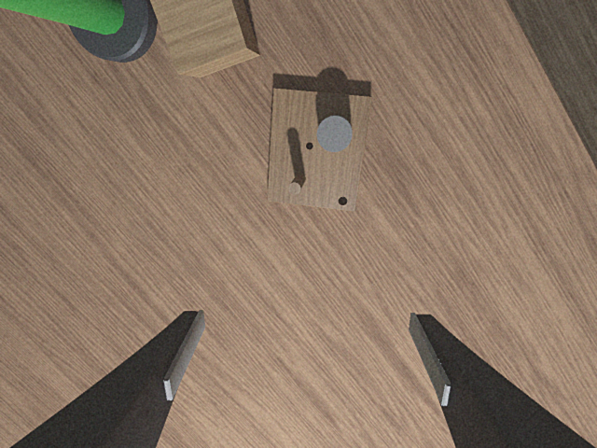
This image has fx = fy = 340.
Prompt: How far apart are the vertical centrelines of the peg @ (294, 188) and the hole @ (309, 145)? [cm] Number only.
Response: 3.7

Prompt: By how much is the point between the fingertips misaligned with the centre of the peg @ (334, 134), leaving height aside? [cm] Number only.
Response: 3.2

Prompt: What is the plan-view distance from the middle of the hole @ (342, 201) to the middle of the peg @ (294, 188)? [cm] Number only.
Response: 5.2

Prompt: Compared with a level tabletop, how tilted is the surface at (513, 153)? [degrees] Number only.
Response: 0

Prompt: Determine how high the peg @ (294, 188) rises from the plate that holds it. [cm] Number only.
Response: 4.5

